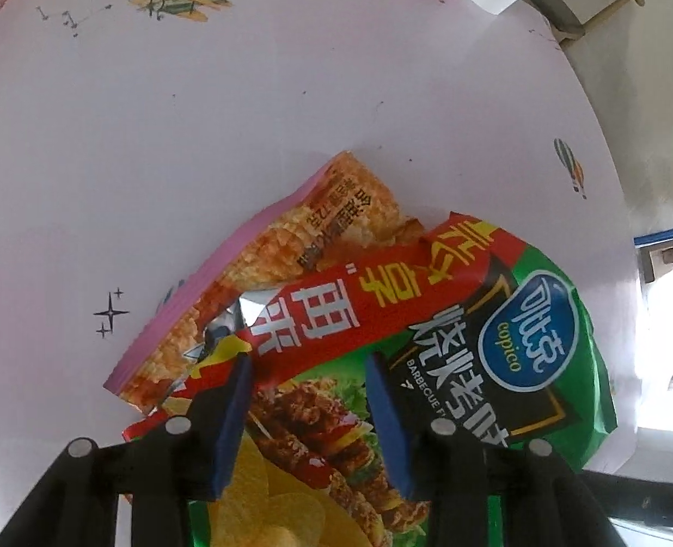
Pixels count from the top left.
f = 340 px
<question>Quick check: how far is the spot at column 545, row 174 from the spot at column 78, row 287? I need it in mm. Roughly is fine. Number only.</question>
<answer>297</answer>
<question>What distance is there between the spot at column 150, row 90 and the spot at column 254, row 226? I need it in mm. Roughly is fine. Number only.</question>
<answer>92</answer>
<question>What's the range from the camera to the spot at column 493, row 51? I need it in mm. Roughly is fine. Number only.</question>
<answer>225</answer>
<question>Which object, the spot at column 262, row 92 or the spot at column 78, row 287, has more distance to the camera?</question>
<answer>spot at column 262, row 92</answer>
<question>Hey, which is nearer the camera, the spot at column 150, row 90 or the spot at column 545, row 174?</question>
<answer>spot at column 150, row 90</answer>
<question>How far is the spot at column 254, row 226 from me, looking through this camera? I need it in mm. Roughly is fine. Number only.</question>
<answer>129</answer>
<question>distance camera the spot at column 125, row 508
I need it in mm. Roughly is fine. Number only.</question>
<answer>97</answer>
